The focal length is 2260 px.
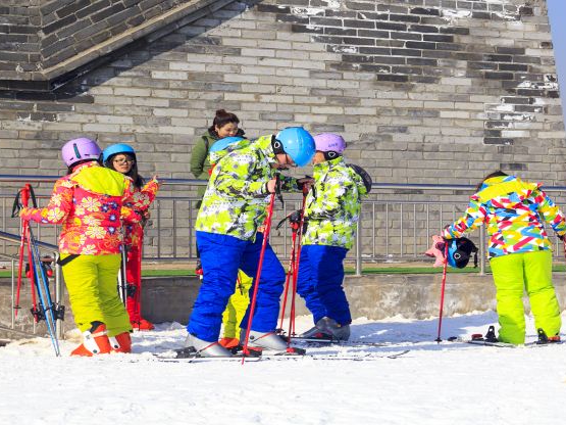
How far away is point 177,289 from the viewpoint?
2367 centimetres

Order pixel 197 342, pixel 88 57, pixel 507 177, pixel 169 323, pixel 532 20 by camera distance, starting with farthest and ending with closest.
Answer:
pixel 532 20 > pixel 88 57 > pixel 169 323 > pixel 507 177 > pixel 197 342

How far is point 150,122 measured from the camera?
3571 centimetres

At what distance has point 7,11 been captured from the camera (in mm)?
34540

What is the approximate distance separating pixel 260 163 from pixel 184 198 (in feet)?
29.7

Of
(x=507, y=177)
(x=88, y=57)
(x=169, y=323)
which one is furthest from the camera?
(x=88, y=57)

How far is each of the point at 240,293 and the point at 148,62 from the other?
18.2 m

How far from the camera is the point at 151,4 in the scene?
118ft

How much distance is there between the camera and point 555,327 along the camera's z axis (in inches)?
767

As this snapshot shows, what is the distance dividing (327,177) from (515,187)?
5.49 feet

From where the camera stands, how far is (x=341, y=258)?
66.4 feet

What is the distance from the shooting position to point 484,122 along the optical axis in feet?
131

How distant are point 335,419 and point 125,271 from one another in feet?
34.7

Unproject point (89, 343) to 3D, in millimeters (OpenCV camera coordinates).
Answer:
(-1469, 994, 17139)

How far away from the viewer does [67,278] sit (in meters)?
17.2

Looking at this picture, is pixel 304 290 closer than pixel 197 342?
No

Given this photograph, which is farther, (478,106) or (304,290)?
(478,106)

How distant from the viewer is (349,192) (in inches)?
792

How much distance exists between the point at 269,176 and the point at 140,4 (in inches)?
770

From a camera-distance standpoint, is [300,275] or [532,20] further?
[532,20]

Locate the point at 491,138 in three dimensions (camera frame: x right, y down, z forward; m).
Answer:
(3.70, -1.31, 40.12)

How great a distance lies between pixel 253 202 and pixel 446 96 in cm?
2338

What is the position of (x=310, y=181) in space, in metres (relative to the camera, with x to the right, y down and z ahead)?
(0.22, -0.25, 17.80)
